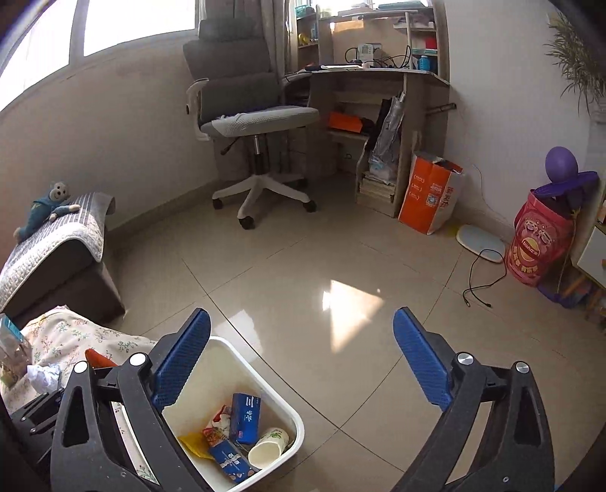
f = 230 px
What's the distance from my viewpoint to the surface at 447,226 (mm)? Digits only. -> 1007
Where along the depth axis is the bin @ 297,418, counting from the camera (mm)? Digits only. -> 223
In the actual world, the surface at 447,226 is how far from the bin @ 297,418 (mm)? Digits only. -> 1112
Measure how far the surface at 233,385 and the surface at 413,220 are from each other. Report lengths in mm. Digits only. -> 967
